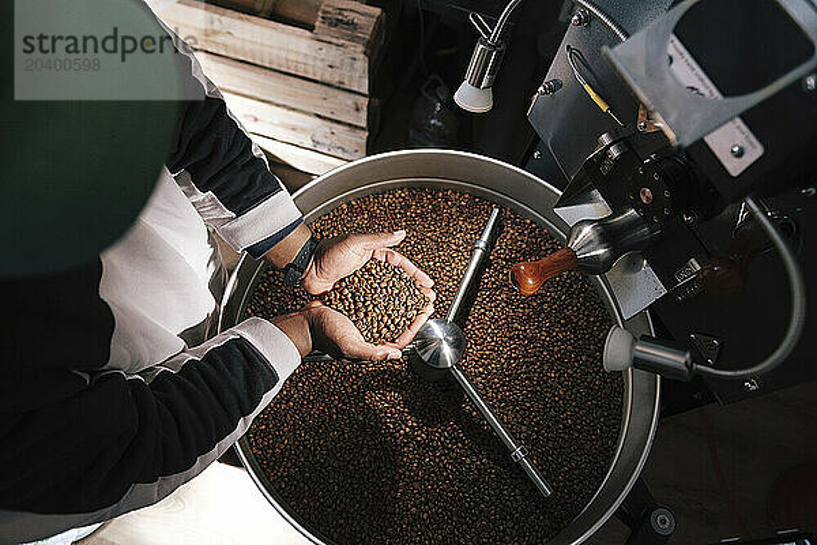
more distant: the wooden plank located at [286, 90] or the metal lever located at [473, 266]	The wooden plank
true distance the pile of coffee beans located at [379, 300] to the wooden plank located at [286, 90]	0.5 metres
